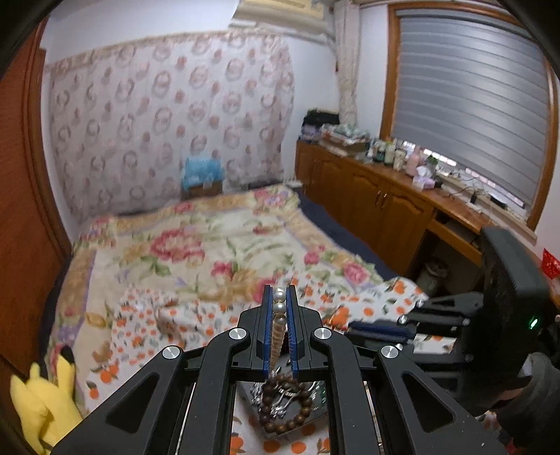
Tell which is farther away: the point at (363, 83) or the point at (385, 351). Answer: the point at (363, 83)
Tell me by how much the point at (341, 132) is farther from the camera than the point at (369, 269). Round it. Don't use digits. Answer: two feet
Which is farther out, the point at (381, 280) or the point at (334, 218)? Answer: the point at (334, 218)
